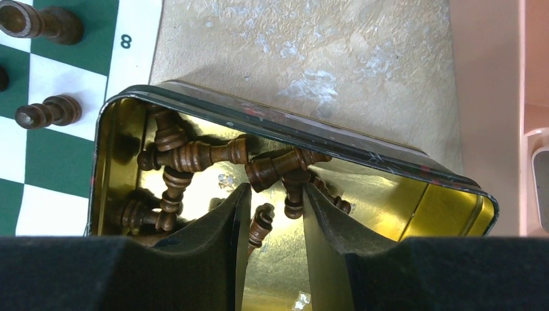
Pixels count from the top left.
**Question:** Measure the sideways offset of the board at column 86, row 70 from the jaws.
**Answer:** 97 millimetres to the left.

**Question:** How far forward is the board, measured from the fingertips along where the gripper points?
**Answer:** 43 millimetres.

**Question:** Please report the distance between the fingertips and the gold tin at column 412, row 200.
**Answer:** 92 millimetres.

